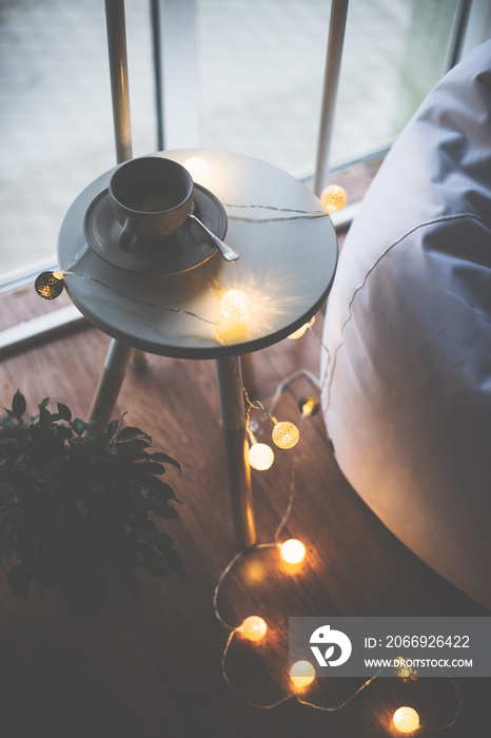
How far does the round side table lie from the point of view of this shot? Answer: around 101.6 cm
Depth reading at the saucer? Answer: around 102.8 cm
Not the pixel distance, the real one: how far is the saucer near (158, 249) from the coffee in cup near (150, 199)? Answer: around 5.4 cm
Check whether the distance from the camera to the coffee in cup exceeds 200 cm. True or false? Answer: false
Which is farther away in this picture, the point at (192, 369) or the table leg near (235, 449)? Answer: the point at (192, 369)
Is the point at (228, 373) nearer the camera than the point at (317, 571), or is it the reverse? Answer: the point at (228, 373)
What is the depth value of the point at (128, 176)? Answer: around 101.2 cm
